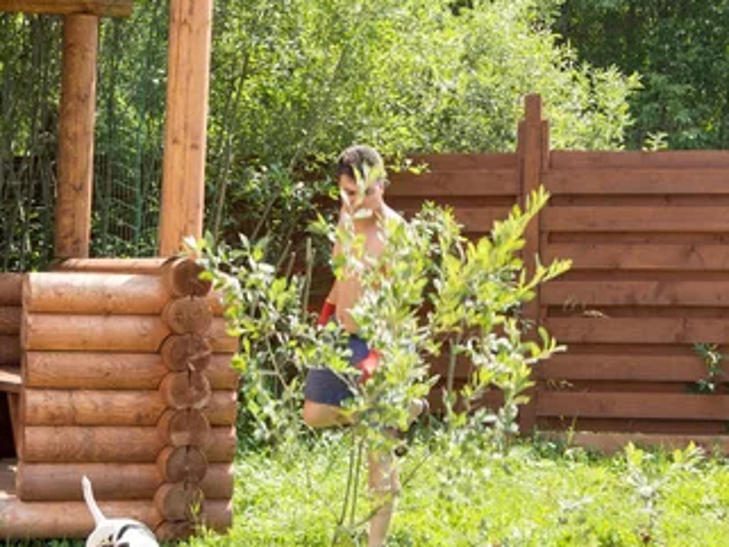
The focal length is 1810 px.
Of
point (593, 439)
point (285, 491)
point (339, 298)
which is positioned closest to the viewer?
point (339, 298)

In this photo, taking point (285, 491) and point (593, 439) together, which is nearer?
point (285, 491)

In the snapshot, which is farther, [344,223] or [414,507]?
[414,507]

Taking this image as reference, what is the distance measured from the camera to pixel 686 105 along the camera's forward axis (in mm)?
25725

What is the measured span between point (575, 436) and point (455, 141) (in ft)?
8.91

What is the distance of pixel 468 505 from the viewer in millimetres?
5924

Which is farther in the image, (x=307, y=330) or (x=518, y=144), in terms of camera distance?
(x=518, y=144)

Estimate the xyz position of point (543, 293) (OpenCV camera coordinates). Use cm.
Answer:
(114, 13, 1149)

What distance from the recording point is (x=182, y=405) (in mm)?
7998

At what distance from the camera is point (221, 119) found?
37.9 feet

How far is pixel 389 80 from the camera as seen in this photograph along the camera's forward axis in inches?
470

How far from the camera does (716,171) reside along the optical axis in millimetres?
11376

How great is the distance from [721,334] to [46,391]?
4982 millimetres

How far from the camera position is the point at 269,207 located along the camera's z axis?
11430 mm

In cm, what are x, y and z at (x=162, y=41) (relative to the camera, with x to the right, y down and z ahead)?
(-133, -152, 1191)

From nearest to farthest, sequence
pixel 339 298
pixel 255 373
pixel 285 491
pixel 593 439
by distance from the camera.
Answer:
1. pixel 255 373
2. pixel 339 298
3. pixel 285 491
4. pixel 593 439

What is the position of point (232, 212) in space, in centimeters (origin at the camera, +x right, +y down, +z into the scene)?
(-87, -41, 1195)

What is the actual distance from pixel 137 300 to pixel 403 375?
2.62 m

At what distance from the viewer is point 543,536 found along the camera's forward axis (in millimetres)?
7901

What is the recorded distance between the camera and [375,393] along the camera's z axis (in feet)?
19.0

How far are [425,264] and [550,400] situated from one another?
214 inches

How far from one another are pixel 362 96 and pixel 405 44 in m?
0.59

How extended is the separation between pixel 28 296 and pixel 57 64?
13.8 ft
